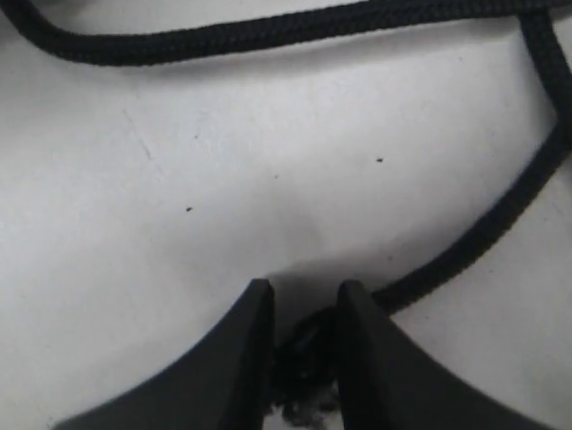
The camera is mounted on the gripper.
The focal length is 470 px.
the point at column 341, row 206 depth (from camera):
12.7 centimeters
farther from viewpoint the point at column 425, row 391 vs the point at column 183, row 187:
the point at column 183, row 187
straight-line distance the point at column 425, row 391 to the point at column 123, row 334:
9.4 centimeters
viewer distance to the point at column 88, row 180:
13.2 centimeters
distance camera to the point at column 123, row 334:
13.6 centimeters
